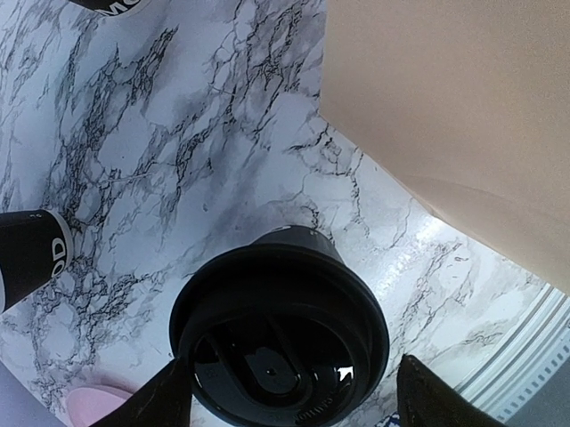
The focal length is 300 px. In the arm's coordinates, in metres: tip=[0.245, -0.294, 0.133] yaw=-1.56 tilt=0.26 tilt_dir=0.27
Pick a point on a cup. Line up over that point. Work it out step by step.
Cup: at (36, 244)
Where the gripper would land: (294, 368)
Gap right in the image ≈ -0.211 m
Gap up in the image ≈ 0.021 m
Image right, in the arm's axes = (cos(yaw), sin(yaw)) = (cos(-1.56), sin(-1.56)) = (0.011, -1.000)
Image up, in the arm's axes = (-sin(yaw), cos(yaw)) = (1.000, 0.011)
Move = gap right × image right + gap up × image up = -0.211 × (0.011, -1.000) + 0.021 × (1.000, 0.011) = (0.019, 0.211) m
Target = tip + move = (0.245, -0.294) + (0.019, 0.211) = (0.264, -0.083) m
Distance to move = √(0.019² + 0.211²) = 0.212 m
Lined up to begin with (within 0.02 m)? 0.212 ≥ 0.02, so no
